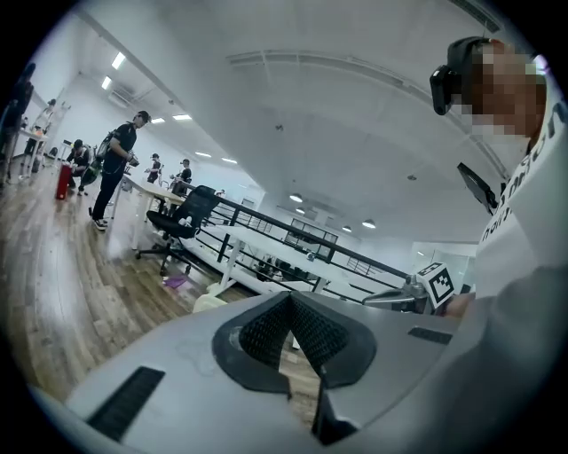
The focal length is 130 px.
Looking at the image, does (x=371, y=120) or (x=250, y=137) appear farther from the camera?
(x=250, y=137)

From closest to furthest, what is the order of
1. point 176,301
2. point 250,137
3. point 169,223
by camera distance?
point 176,301
point 169,223
point 250,137

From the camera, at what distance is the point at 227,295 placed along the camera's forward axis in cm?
136.6

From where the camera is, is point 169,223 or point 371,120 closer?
point 169,223

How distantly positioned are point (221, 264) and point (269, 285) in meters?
0.786

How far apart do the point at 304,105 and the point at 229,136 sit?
75.47 inches

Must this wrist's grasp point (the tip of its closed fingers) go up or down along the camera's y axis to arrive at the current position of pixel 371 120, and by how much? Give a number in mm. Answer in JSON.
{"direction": "up", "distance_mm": 2092}

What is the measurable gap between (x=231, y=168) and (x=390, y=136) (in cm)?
664.6

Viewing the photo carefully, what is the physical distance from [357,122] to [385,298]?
10.349 feet

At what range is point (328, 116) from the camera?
2241 mm

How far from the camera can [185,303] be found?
3.081ft

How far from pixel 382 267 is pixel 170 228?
101.42 inches

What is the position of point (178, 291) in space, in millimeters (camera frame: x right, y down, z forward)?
(-1062, 629, 1030)

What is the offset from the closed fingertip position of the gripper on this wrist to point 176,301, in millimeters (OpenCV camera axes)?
(-999, 606, 794)

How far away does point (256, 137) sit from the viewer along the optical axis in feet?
10.880

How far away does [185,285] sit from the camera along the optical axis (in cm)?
116.4

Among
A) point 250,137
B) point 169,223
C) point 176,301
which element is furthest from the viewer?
point 250,137

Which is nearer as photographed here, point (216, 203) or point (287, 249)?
point (287, 249)

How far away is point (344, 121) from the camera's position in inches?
86.52

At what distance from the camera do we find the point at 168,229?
43.86 inches

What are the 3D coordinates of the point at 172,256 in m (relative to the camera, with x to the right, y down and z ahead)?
(-1.426, 0.367, 1.352)

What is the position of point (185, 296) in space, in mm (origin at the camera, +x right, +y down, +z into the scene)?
(-980, 666, 1019)

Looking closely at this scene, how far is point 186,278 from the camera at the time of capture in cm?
127.2

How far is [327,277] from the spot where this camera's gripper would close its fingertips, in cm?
95.1

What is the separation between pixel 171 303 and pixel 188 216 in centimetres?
111.8

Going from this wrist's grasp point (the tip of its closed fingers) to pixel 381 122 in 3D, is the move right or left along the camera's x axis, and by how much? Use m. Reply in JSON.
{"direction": "right", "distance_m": 1.757}

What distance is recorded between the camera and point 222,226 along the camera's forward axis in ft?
3.861
